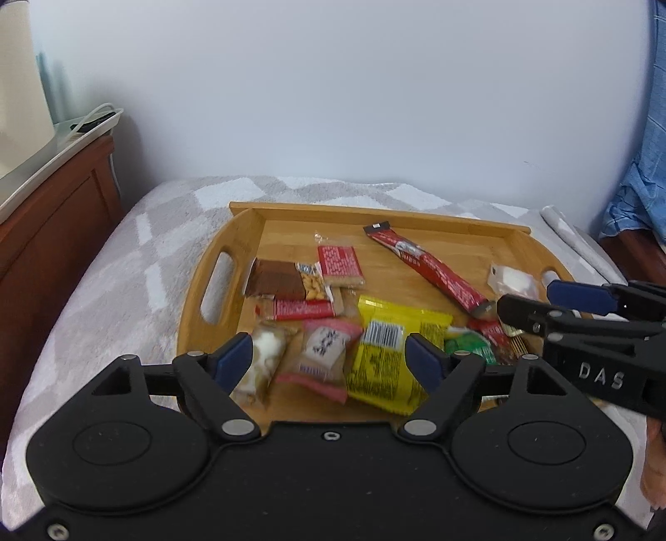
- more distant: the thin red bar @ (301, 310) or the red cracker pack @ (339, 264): the red cracker pack
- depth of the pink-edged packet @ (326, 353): 19.9 cm
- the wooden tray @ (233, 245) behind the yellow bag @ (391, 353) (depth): 7.5 cm
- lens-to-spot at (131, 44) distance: 31.9 cm
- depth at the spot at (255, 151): 46.6 cm
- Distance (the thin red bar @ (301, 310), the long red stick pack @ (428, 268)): 12.6 cm
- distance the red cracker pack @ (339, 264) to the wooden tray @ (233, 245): 10.2 cm
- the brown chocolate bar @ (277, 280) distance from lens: 25.0 cm
